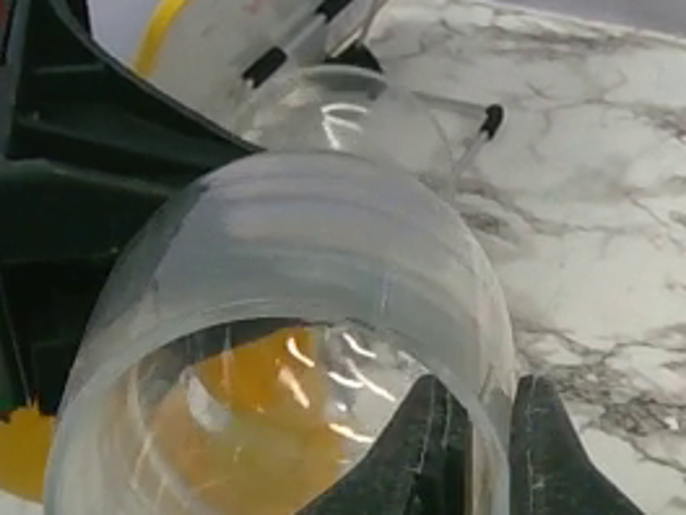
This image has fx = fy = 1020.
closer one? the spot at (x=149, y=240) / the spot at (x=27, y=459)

the spot at (x=149, y=240)

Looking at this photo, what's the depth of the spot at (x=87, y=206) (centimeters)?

21.0cm

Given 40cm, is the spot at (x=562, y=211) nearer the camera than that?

no

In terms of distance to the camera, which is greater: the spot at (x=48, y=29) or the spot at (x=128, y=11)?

the spot at (x=128, y=11)

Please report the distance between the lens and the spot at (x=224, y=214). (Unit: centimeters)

18.6cm

